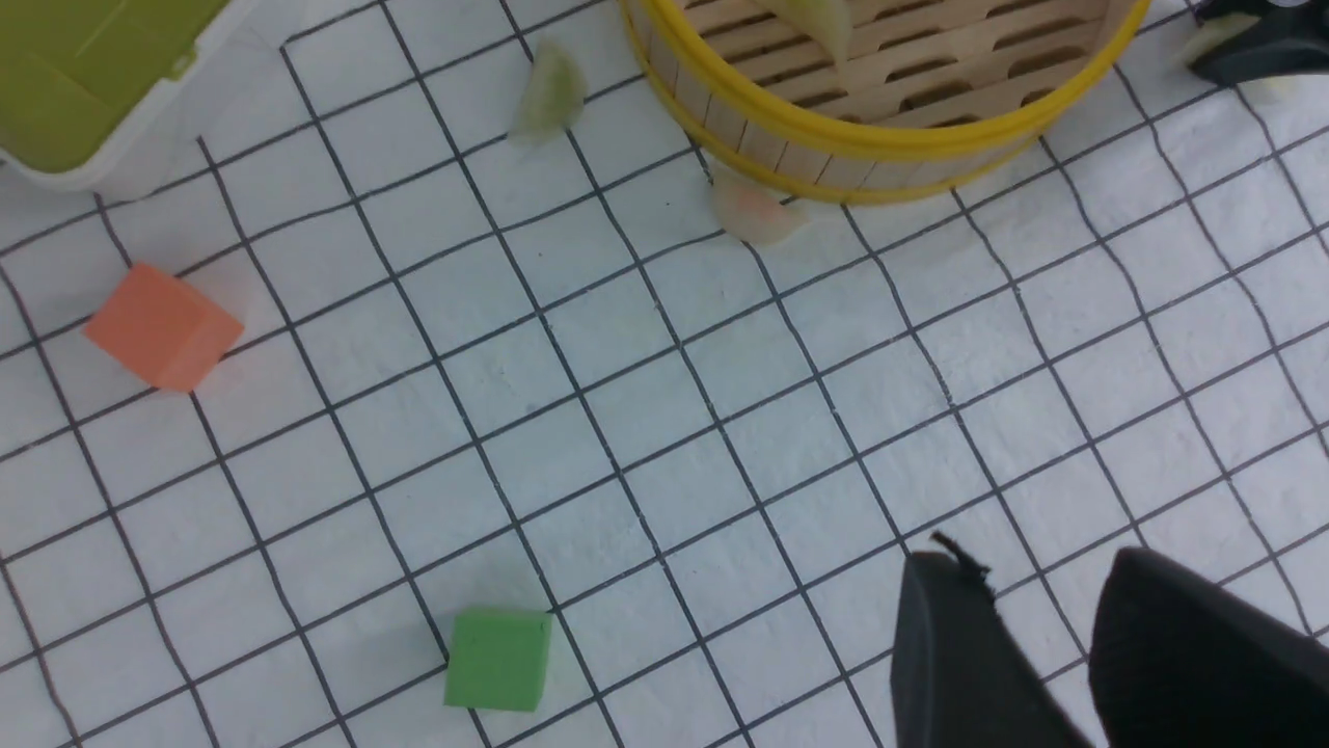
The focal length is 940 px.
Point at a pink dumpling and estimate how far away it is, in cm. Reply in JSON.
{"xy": [752, 212], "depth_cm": 41.4}
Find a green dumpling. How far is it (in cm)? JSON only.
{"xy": [545, 87], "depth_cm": 41.9}
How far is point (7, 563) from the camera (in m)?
0.385
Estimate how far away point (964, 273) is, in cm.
42.4
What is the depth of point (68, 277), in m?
0.400
